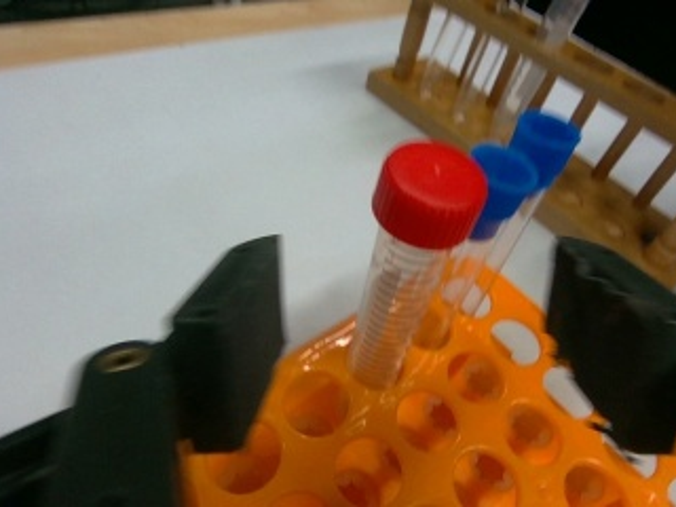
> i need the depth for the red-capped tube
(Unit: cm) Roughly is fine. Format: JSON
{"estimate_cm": 9}
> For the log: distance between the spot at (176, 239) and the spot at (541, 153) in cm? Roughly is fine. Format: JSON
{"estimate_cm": 17}
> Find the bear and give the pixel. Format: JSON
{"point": null}
